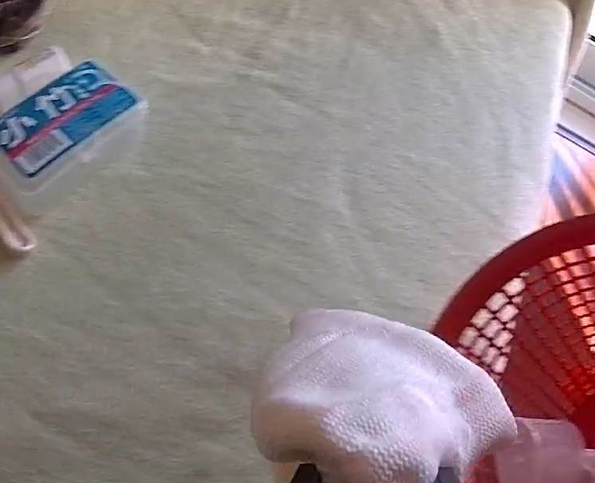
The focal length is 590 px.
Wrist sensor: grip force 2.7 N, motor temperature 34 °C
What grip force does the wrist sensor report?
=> 2.7 N
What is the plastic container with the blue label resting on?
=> the pale green fabric surface
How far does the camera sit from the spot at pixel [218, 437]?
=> Roughly 259 millimetres.
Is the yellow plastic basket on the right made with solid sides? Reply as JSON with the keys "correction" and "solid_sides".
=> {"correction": "the basket is red, not yellow", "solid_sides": false}
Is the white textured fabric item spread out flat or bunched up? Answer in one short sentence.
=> It is bunched up.
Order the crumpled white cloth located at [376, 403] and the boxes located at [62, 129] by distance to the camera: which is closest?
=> The crumpled white cloth.
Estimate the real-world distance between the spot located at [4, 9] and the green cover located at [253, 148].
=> Roughly 180 millimetres.
